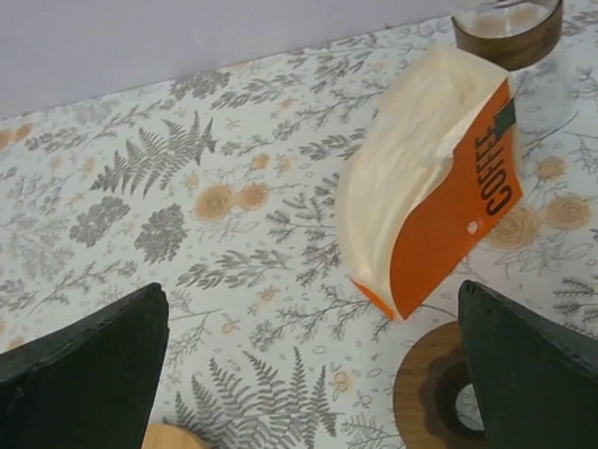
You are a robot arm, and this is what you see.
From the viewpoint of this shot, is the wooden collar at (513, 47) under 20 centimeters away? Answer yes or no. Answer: No.
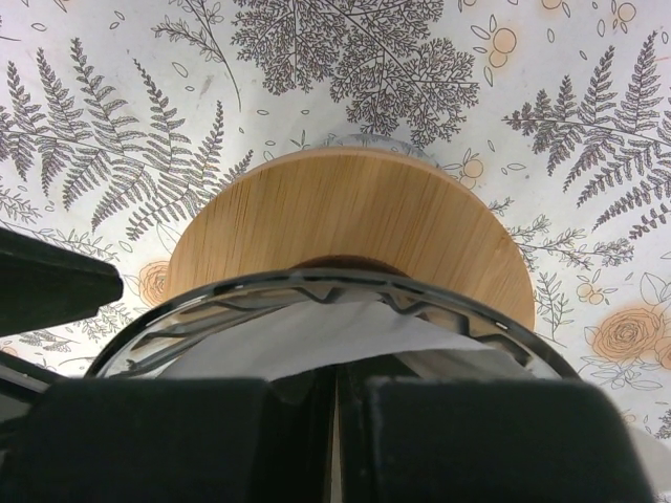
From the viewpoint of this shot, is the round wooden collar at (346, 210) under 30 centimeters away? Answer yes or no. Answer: Yes.
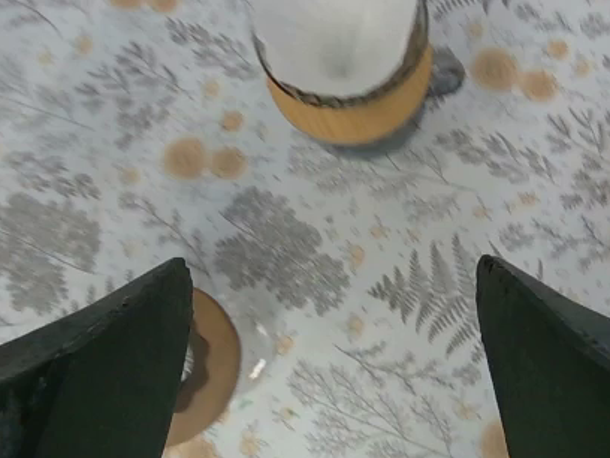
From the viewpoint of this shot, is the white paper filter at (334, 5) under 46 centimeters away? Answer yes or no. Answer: Yes.
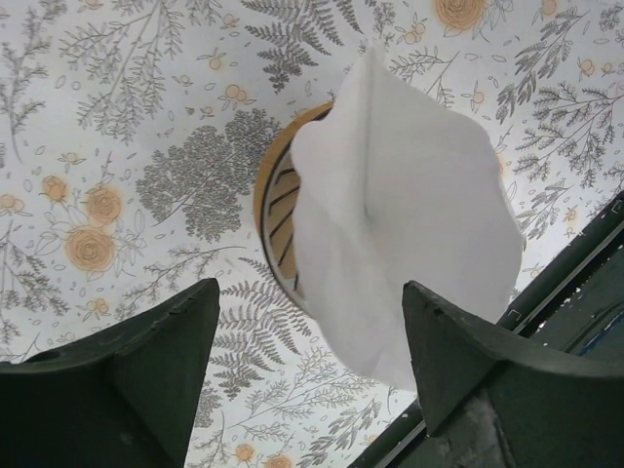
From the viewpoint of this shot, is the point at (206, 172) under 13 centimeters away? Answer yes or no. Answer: No.
